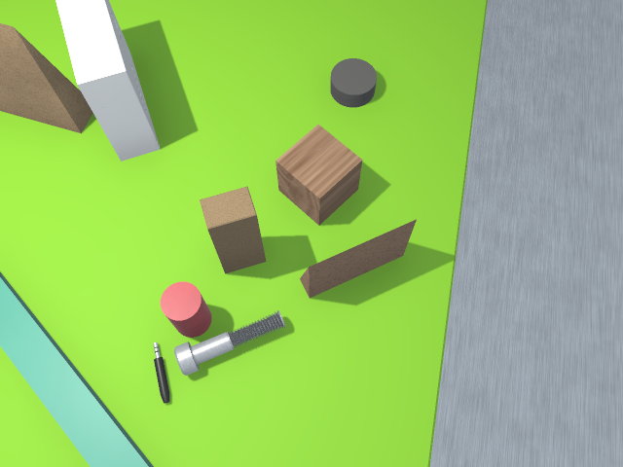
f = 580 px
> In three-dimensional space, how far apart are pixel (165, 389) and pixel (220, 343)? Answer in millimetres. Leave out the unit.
57
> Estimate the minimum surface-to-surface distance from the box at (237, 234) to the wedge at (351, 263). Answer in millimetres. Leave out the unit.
34
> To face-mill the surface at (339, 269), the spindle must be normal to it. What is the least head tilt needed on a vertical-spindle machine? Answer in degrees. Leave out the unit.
90
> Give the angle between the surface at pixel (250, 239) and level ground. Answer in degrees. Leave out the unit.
90
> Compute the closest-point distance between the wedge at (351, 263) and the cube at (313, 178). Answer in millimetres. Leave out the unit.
39
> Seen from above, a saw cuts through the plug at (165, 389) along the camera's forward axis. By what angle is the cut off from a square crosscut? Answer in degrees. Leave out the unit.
73
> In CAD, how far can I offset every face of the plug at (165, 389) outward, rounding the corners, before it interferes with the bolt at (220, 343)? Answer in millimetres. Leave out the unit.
13
